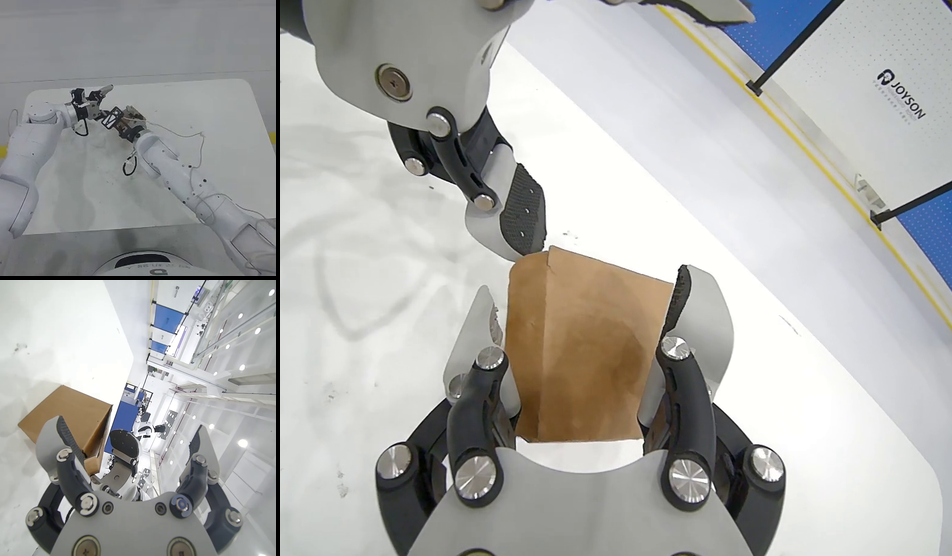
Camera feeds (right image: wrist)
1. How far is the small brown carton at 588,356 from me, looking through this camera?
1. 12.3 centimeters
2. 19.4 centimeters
1. 12.3 centimeters
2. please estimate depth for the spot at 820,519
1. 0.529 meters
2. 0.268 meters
2. 0.268 meters
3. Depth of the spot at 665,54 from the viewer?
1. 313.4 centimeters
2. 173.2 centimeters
2. 173.2 centimeters
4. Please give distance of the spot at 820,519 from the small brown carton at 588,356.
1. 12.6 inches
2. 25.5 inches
1. 12.6 inches
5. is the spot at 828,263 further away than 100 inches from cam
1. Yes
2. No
2. No
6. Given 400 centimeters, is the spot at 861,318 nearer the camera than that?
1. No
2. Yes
2. Yes
